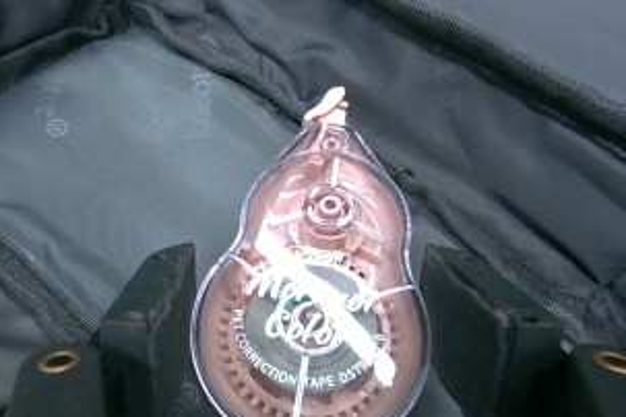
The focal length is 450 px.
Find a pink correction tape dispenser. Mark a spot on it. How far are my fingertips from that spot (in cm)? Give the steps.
Where the fingertips would meet: at (305, 273), depth ≈ 11.2 cm
Pink correction tape dispenser: at (310, 333), depth ≈ 8.3 cm
Forward = object depth - fingertip depth = 8.3 - 11.2 = -2.9 cm
Right of the fingertips ≈ -0.1 cm
Down from the fingertips ≈ 0.9 cm
Straight-line distance = sqrt(forward^2 + right^2 + down^2) = sqrt((-2.9)^2 + (-0.1)^2 + 0.9^2) = 3.0 cm
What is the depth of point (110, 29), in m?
0.16
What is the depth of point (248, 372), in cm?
8.3
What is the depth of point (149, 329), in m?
0.07
